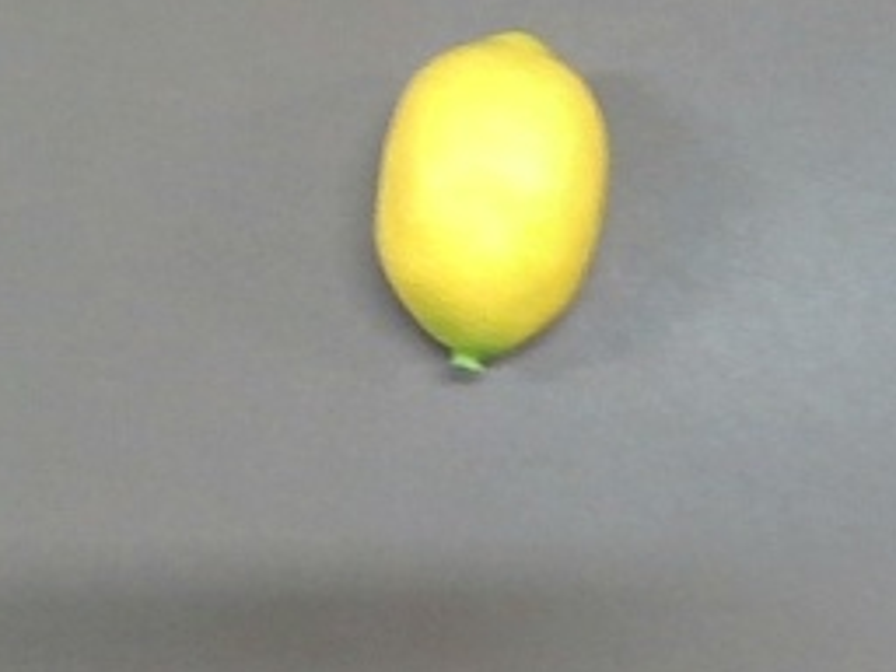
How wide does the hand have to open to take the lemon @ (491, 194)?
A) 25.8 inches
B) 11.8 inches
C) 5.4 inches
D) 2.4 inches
D
